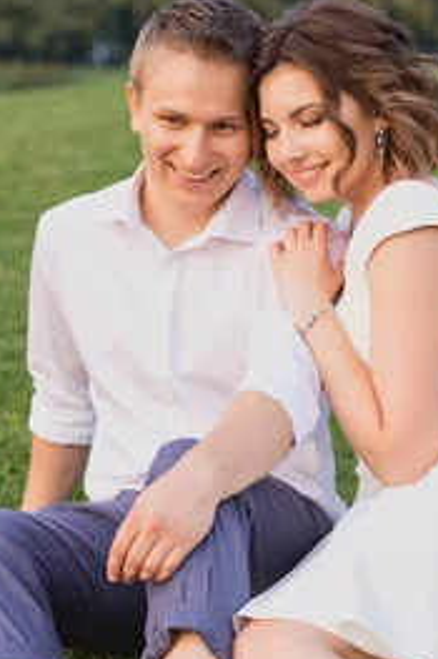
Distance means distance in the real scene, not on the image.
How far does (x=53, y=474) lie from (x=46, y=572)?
34.0 inches

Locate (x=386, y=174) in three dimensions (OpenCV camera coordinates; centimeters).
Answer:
(43, -39, 370)

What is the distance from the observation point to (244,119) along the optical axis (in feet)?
12.1

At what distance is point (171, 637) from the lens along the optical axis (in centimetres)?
301

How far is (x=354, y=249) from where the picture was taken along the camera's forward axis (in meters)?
3.56

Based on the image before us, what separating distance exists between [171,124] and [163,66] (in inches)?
5.6

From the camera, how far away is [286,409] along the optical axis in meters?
3.43

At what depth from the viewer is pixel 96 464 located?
3.97m

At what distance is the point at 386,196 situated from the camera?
11.4ft

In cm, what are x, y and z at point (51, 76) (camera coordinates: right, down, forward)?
(-454, -683, 3940)

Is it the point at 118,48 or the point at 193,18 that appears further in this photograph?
the point at 118,48

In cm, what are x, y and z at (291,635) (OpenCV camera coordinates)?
(15, 63, 293)

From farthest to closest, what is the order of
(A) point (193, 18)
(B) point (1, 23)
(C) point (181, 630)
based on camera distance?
1. (B) point (1, 23)
2. (A) point (193, 18)
3. (C) point (181, 630)

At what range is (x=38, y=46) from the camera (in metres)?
66.2

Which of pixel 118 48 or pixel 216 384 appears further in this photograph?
pixel 118 48

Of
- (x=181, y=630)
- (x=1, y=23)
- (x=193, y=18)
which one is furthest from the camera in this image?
(x=1, y=23)

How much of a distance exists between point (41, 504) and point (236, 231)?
1.01 m

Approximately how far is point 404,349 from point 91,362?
1.00 meters

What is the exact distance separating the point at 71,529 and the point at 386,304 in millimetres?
921

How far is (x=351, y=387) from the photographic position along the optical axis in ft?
11.2

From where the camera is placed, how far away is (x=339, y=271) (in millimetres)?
3714

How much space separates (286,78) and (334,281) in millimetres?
524
